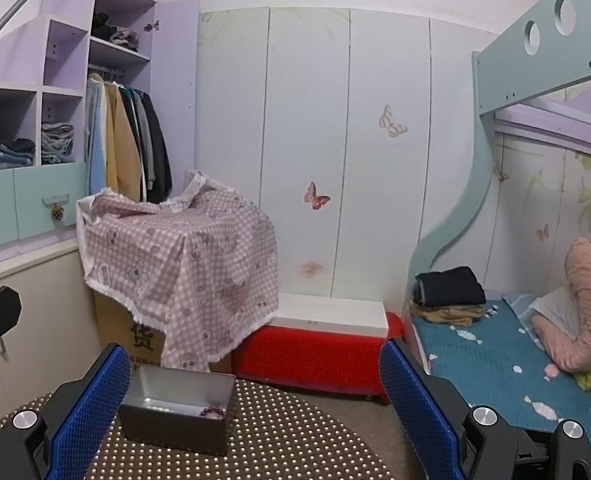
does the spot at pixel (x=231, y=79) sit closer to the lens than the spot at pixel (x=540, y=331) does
Nope
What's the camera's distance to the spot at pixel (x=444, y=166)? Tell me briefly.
Around 5.1 ft.
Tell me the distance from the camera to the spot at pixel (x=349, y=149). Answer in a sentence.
It's roughly 5.3 ft from the lens.
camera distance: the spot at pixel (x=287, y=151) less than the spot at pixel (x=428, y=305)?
Nope
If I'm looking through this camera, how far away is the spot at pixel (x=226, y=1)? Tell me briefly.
Close to 5.0 ft.
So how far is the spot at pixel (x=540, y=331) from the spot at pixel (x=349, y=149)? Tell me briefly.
Roughly 4.0 ft.
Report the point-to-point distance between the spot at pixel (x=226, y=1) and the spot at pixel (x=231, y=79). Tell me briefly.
About 1.6 ft apart.
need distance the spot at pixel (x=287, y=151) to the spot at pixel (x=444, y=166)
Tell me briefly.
~2.5 ft
